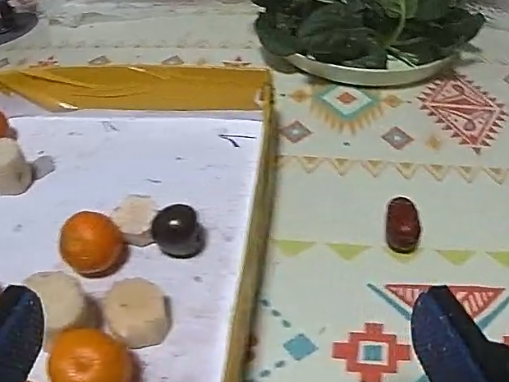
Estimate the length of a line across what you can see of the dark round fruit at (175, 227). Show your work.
True size ≈ 2.8 cm
Edge pixels: (166, 207), (189, 256)
Size in the image = √((189 - 166)² + (256 - 207)²) = 54 px
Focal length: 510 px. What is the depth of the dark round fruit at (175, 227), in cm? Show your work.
Depth = focal length × true size / size in the image = 510 × 2.8 / 54 = 26.4 cm
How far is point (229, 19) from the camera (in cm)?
49.1
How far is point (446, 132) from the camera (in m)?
0.335
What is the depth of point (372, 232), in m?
0.274
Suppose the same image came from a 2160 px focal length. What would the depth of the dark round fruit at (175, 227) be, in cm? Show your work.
Depth = focal length × true size / size in the image = 2160 × 2.8 / 54 = 112.0 cm
